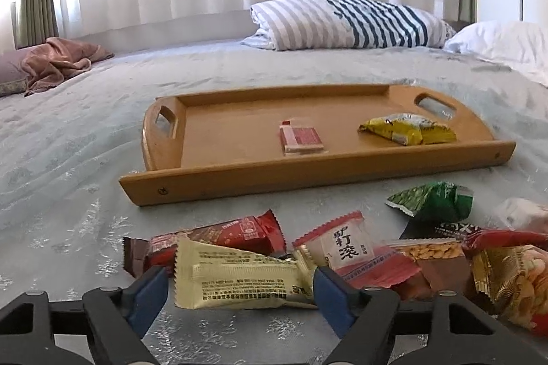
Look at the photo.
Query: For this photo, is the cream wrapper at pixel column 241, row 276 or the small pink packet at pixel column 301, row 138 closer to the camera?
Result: It looks like the cream wrapper is nearer.
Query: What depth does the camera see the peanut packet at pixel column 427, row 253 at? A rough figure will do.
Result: That's 16 centimetres.
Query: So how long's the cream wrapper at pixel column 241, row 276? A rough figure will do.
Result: I make the cream wrapper at pixel column 241, row 276 about 6 centimetres.
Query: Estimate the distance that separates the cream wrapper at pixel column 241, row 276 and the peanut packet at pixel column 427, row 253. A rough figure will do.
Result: Roughly 10 centimetres in a straight line.
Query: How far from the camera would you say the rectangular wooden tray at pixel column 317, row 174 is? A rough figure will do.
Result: 26 centimetres or so.
